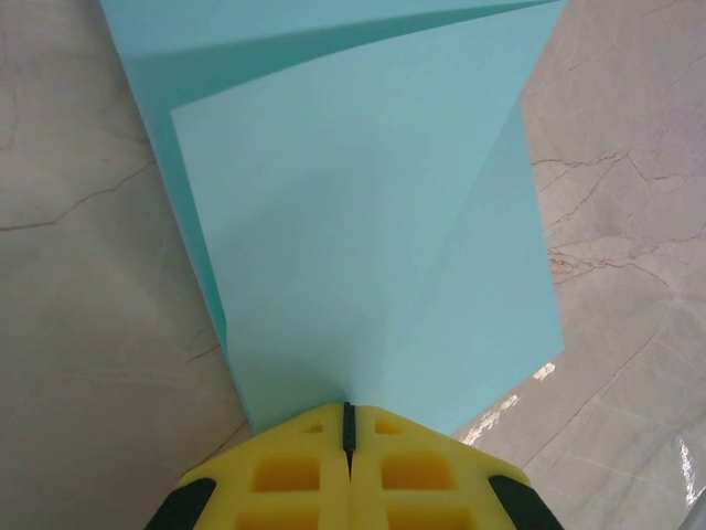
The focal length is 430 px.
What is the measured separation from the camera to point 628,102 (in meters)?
0.142

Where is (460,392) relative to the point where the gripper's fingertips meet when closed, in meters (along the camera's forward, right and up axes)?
(0.018, 0.028, 0.003)

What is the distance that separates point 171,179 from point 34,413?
1.68 inches

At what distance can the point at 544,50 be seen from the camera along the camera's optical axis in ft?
0.390

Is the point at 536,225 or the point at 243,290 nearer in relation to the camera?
the point at 243,290

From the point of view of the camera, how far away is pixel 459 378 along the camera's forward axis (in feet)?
0.362

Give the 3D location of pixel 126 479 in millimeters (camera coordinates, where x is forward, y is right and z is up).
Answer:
(74, -38, -37)

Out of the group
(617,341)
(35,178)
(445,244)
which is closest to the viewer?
(35,178)

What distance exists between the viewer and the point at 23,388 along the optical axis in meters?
0.066

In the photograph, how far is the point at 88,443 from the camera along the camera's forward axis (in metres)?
0.071

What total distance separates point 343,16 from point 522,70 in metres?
0.055

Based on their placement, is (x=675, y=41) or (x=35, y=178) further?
(x=675, y=41)

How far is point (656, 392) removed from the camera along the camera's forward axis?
0.165 meters

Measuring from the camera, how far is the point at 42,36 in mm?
64

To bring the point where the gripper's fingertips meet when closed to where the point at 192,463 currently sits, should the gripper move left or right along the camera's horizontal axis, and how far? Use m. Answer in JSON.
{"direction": "left", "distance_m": 0.029}

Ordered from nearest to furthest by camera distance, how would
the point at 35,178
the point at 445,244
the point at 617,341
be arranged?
the point at 35,178 < the point at 445,244 < the point at 617,341

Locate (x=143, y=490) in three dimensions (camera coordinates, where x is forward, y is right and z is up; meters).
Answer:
(0.076, -0.036, -0.039)

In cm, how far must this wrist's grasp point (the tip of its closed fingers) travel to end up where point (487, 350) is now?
4.4

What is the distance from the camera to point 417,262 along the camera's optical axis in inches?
3.89

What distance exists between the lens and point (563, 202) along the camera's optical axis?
128 mm

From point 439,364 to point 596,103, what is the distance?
0.096 m

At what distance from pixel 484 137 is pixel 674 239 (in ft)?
0.352

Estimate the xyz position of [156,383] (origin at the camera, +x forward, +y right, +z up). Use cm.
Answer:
(7.5, -3.3, -2.0)

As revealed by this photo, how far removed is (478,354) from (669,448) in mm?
124

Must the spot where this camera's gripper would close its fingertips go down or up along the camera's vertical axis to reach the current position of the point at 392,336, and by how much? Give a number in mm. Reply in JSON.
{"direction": "up", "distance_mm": 20}

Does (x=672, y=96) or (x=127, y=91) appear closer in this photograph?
(x=127, y=91)

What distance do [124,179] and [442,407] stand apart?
0.087 metres
